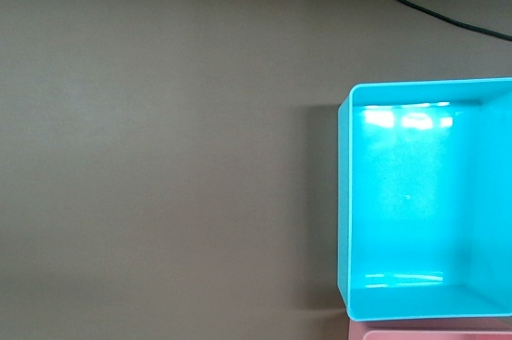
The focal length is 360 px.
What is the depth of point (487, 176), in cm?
53.9
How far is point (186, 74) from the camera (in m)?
0.543
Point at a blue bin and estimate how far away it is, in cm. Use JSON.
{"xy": [437, 153], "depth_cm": 55.7}
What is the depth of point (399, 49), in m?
0.532
